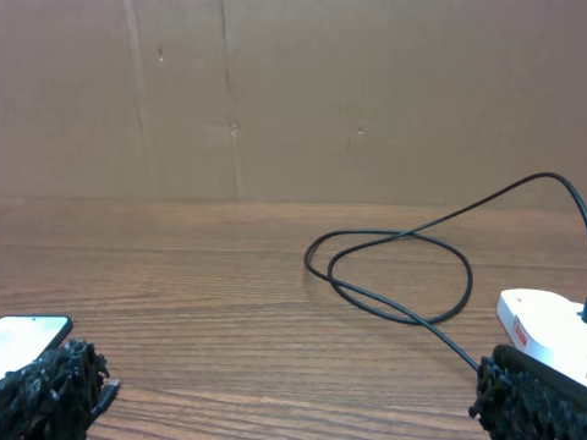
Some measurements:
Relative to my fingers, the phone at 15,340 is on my left.
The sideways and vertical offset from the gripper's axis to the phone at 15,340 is 26 centimetres left and 18 centimetres down.
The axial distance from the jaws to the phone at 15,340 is 21 centimetres.
